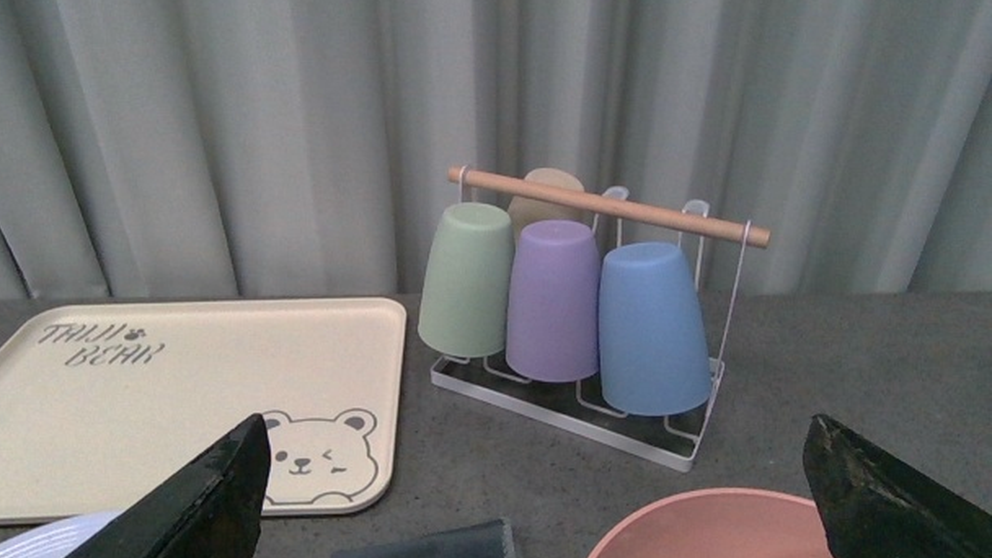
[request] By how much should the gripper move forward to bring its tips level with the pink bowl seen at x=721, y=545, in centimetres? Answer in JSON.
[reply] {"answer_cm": 15.8}
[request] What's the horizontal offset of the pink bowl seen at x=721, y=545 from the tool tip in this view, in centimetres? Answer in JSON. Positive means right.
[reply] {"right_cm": 12.8}
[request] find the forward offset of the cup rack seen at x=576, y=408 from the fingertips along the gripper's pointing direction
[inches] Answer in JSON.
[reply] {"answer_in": 13.2}
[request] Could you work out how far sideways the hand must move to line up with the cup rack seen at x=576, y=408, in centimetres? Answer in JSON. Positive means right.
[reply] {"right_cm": 7.7}
